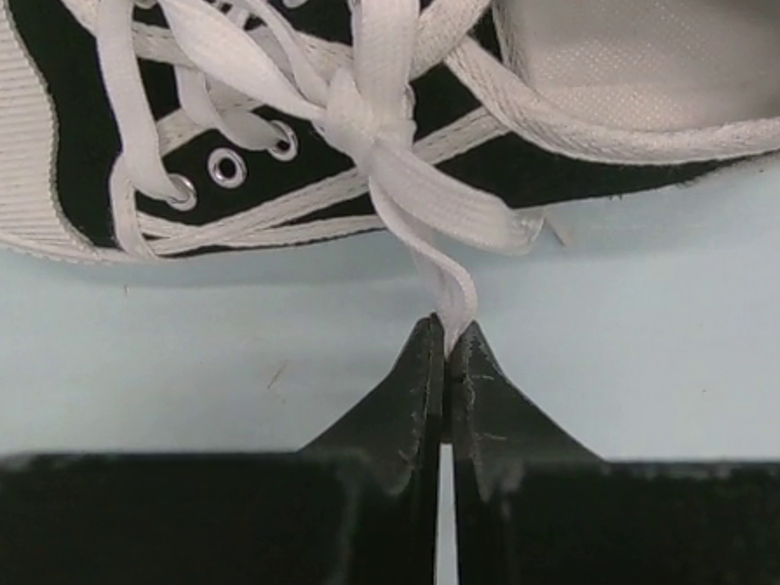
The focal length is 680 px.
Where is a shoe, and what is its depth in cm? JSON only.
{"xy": [150, 68], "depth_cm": 13.5}
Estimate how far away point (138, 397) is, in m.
0.216
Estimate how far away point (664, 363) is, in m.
0.197
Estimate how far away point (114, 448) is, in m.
0.218
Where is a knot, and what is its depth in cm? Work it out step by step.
Pixel: (352, 126)
Opposite edges: (326, 110), (412, 140)
Span in pixels = √((412 − 326)² + (140 − 110)²) = 91 px
Actual span ≈ 1.5 cm
Depth = focal length × actual span ÷ span in pixels = 680 × 1.5 ÷ 91 = 11.2 cm
